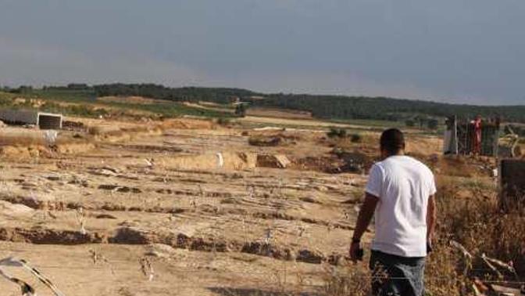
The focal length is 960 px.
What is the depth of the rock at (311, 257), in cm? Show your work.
Opposite edges: (297, 252), (326, 259)
Actual size ≈ 33.5 cm
Size in pixels = √((326 - 297)² + (259 - 252)²) = 30 px
Depth = focal length · actual size / size in pixels = 960 · 33.5 / 30 = 1072.0 cm
